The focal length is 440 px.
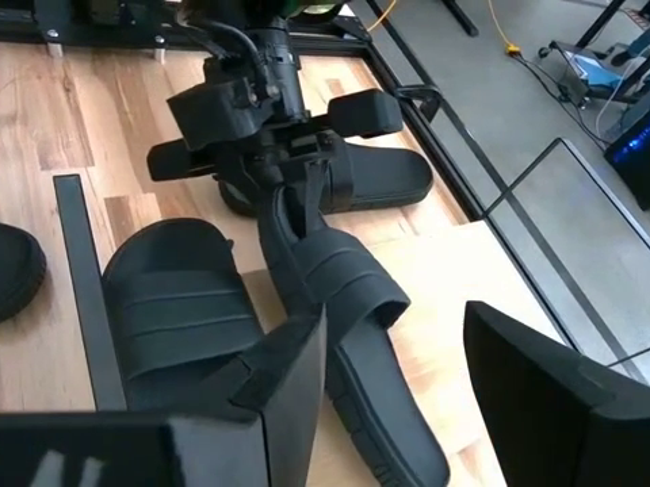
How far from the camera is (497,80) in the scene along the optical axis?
2951 millimetres

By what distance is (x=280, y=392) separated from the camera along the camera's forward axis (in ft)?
0.217

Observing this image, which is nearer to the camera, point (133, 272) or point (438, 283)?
point (133, 272)

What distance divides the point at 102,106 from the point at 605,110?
12.158ft

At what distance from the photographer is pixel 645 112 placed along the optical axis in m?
2.715

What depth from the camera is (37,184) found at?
416 millimetres

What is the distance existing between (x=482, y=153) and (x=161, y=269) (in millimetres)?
2368

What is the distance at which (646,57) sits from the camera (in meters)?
3.069

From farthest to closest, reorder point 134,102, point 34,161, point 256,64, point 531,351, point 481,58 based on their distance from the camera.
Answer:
point 481,58 > point 134,102 > point 34,161 > point 256,64 > point 531,351

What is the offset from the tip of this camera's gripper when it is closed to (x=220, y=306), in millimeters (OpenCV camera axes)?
(-84, 21, 174)

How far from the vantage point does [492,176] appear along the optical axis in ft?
7.597

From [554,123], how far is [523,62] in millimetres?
708

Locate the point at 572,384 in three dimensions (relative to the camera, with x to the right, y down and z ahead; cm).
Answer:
(3.6, 2.1, 6.1)

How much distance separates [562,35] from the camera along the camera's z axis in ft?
11.936

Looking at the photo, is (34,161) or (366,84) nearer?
(34,161)

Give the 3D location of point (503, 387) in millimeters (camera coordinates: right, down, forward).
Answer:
(34, 27, 80)

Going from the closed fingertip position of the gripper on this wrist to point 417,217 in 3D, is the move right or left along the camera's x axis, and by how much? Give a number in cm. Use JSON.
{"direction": "right", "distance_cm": 9.8}

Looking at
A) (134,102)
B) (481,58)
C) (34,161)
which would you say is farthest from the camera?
(481,58)

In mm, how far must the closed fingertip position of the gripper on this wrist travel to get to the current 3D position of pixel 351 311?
179

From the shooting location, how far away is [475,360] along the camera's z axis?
0.093 meters

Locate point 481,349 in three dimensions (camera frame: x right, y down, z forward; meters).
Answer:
(0.033, 0.022, 0.090)

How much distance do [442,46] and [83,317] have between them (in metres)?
3.128

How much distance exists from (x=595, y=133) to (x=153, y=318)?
352.5 centimetres

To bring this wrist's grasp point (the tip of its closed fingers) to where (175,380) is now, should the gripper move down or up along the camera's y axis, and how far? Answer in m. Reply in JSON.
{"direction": "down", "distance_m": 0.061}

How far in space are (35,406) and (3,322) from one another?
0.071m

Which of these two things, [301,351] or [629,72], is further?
[629,72]

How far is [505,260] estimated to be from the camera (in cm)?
49.0
